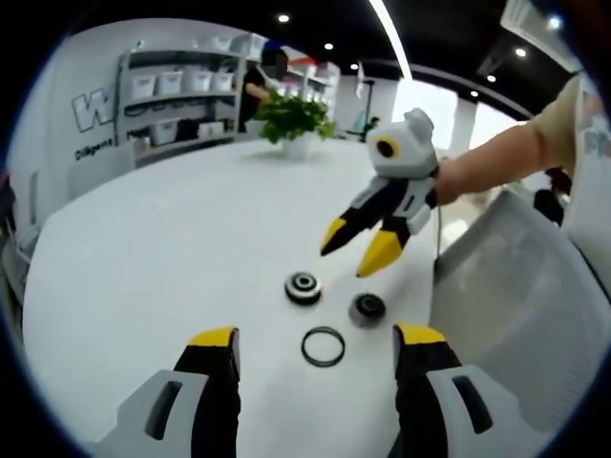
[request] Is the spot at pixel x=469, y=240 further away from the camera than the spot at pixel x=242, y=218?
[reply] Nope
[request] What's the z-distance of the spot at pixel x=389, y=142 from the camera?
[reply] About 192 millimeters.
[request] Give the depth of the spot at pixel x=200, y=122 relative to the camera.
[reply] Roughly 2074 millimeters.
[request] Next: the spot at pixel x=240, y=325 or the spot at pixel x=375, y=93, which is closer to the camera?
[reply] The spot at pixel x=240, y=325 is the nearer one.
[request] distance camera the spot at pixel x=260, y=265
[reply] The camera is 275 millimeters from the spot at pixel x=260, y=265.
